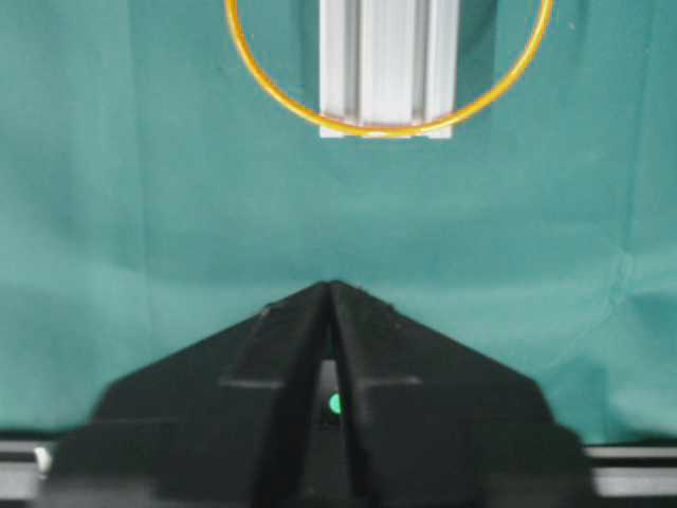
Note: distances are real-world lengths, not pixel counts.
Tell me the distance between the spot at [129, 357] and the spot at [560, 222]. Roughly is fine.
Around 25 centimeters
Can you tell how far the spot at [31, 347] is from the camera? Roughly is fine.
Around 39 centimeters
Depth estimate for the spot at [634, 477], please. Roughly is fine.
Around 42 centimeters
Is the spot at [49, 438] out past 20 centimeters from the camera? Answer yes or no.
Yes
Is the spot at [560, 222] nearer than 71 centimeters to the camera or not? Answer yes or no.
Yes
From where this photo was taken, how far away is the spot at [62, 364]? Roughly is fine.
Around 39 centimeters
